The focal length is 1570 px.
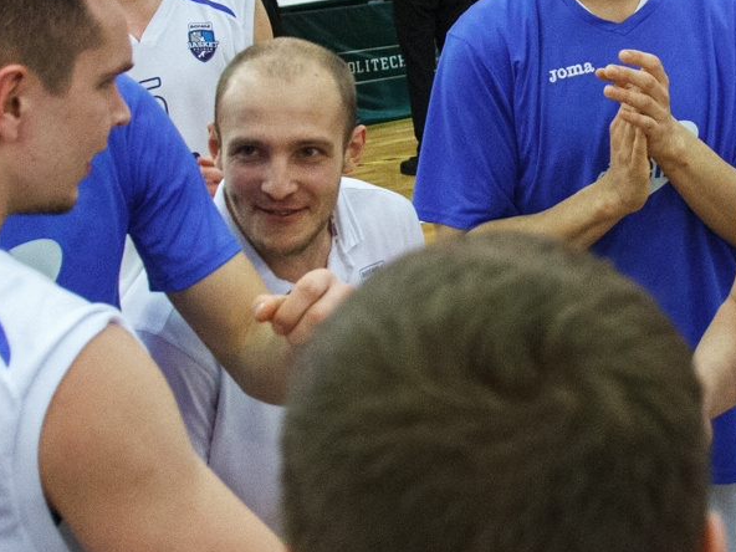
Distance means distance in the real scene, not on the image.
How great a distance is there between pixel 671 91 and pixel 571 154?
26cm

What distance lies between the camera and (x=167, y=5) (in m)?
4.62

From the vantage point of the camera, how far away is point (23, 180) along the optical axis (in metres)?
2.11

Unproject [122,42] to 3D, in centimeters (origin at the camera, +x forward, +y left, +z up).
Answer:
(222, 33, 32)

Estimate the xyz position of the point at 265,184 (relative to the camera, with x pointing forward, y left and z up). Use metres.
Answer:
(2.97, 0.19, 0.17)

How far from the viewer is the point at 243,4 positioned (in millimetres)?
4741

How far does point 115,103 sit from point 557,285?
4.21 ft

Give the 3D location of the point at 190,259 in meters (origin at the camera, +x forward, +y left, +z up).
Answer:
(2.78, 0.30, 0.03)

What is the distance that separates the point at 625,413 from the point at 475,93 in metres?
2.32

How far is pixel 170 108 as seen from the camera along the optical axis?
4507mm

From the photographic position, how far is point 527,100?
3.25 m

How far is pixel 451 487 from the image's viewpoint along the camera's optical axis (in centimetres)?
96

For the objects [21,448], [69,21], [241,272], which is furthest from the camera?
[241,272]

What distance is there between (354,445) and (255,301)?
170 cm

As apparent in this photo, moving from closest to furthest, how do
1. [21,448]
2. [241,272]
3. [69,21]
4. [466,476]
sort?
[466,476] < [21,448] < [69,21] < [241,272]

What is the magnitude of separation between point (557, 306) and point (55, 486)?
876mm

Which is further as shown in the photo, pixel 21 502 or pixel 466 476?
pixel 21 502

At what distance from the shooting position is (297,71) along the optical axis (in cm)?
301

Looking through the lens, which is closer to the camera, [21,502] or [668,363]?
[668,363]

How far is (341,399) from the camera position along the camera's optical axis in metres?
1.01

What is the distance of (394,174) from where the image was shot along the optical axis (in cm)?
1020

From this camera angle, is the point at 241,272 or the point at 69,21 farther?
the point at 241,272

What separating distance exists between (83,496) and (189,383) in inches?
46.0
